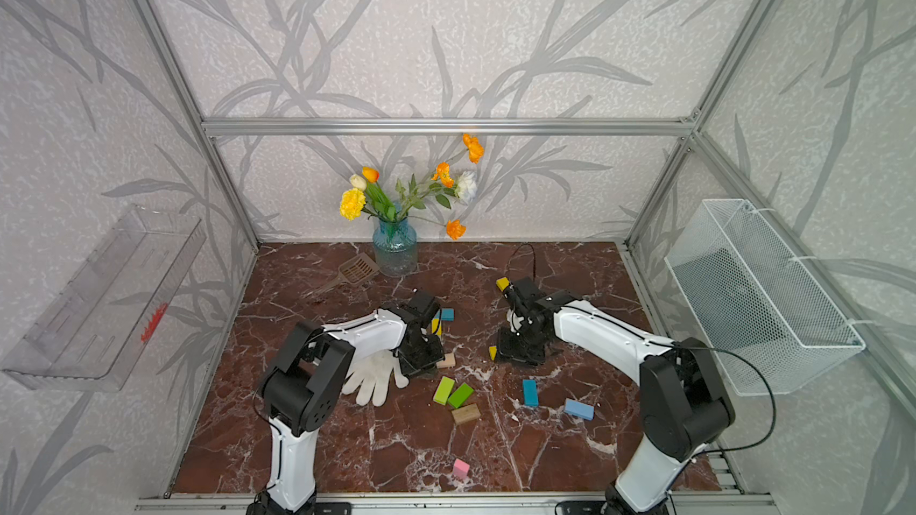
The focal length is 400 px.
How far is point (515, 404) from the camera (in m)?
0.909
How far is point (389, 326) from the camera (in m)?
0.669
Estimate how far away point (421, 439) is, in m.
0.858
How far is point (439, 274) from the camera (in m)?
1.155
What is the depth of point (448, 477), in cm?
81.2
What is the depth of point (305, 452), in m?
0.590
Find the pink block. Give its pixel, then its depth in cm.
(460, 468), 76.8 cm
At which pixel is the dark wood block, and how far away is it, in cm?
(469, 413), 88.2 cm
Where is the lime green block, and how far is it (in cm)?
(445, 385), 92.5 cm
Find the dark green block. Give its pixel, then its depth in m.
(459, 397), 0.907 m
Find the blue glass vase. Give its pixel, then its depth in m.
(396, 258), 1.068 m
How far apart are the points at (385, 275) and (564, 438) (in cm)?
62.1
